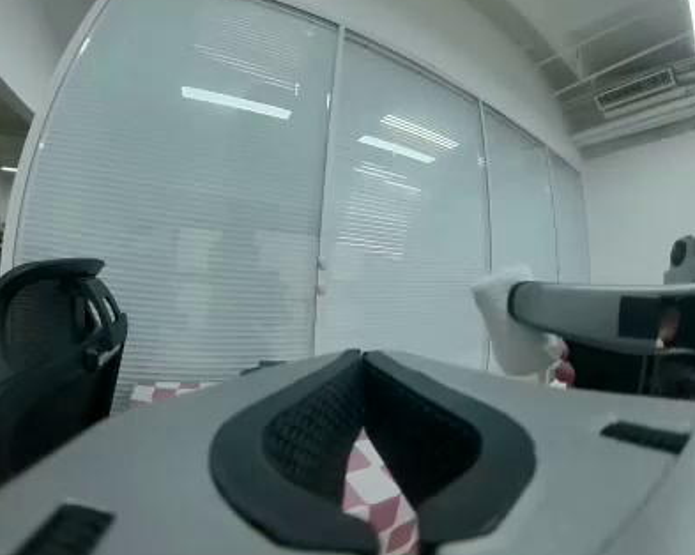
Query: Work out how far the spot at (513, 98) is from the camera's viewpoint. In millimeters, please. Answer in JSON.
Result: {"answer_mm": 1786}
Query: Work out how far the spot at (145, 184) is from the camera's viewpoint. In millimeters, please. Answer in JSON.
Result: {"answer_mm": 722}
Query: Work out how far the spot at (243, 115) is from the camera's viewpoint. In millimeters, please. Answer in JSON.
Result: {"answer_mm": 840}
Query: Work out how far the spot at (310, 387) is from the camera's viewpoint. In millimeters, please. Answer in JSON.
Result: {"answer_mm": 85}
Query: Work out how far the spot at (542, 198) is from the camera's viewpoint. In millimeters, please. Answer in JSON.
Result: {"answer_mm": 1926}
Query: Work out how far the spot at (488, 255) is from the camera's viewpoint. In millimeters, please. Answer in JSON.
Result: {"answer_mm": 1513}
